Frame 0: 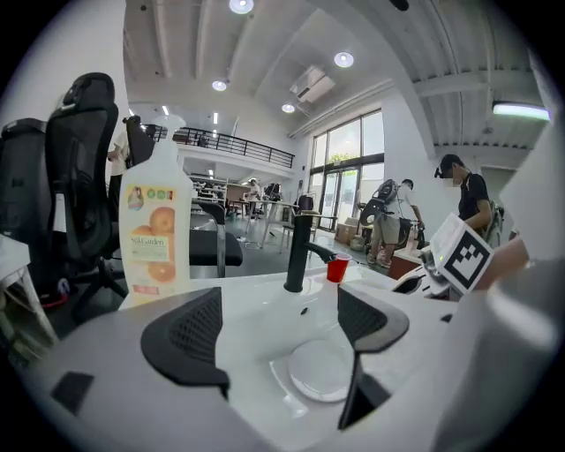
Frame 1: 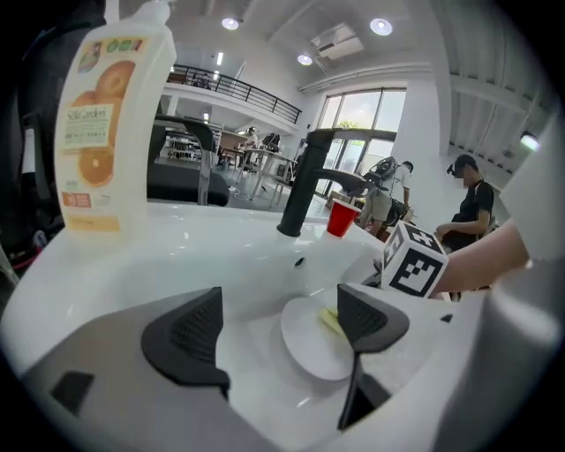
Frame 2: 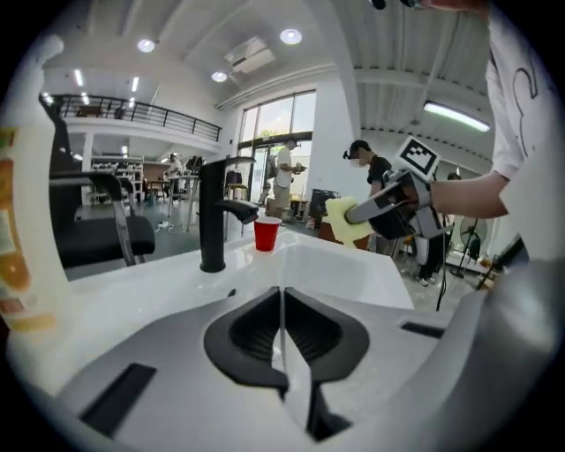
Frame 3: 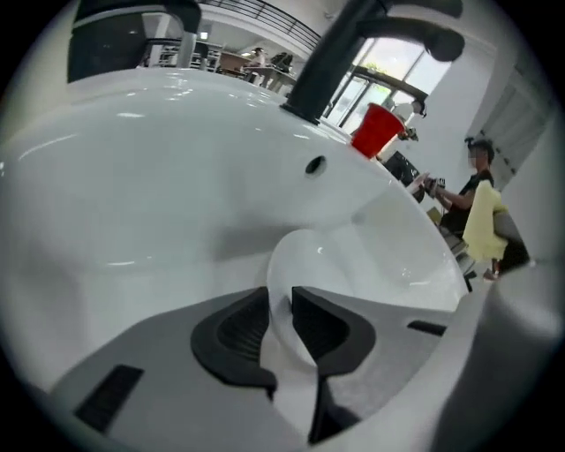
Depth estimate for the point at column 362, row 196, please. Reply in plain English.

Seen from the camera, the point at column 362, row 196 lies at a depth of 0.7 ft.

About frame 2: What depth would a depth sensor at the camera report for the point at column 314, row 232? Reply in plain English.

The range from the camera to the point at column 314, row 232 is 9.1 ft.

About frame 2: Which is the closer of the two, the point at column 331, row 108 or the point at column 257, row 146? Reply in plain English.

Looking at the point at column 331, row 108 and the point at column 257, row 146, the camera sits closer to the point at column 331, row 108.

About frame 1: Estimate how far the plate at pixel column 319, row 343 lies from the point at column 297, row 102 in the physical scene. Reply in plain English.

Going straight from the point at column 297, row 102 to the plate at pixel column 319, row 343 covers 25.7 ft.

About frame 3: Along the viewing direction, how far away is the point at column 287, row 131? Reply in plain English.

The picture puts the point at column 287, row 131 at a depth of 0.3 ft.

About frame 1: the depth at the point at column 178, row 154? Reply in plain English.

The camera sees the point at column 178, row 154 at a depth of 12.4 ft.

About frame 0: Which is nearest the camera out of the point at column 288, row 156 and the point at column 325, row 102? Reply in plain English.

Of the point at column 288, row 156 and the point at column 325, row 102, the lower depth value goes to the point at column 325, row 102.

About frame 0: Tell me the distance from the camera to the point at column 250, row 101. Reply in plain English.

The camera is separated from the point at column 250, row 101 by 15.3 ft.

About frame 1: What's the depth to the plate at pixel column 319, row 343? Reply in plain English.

The depth of the plate at pixel column 319, row 343 is 0.6 ft.

